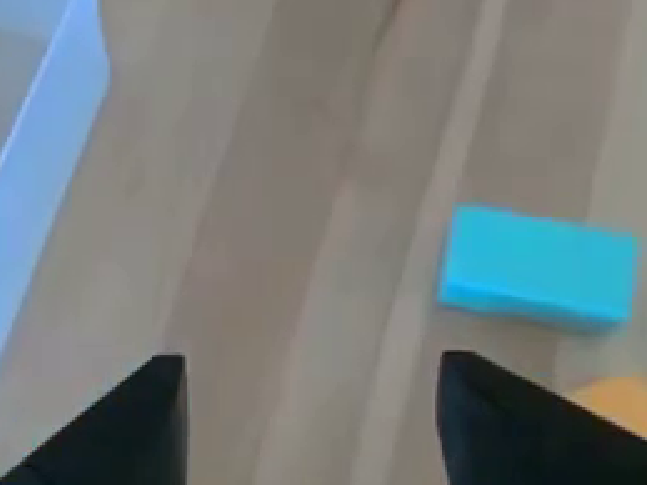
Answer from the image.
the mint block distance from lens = 27.9 centimetres
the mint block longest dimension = 6.4 centimetres
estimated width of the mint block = 3.4 centimetres
